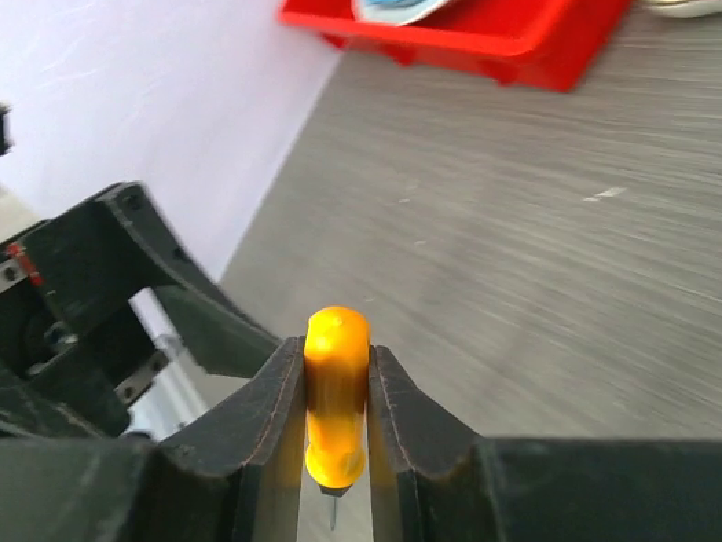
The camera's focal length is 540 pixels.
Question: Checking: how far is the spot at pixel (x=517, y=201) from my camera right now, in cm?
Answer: 43 centimeters

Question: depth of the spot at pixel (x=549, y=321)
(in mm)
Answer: 376 millimeters

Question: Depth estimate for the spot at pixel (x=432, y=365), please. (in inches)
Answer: 17 inches

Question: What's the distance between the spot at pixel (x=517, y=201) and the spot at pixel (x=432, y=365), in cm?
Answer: 15 centimeters

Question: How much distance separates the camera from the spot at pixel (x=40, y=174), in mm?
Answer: 614 millimeters

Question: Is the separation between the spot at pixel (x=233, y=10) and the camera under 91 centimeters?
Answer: yes

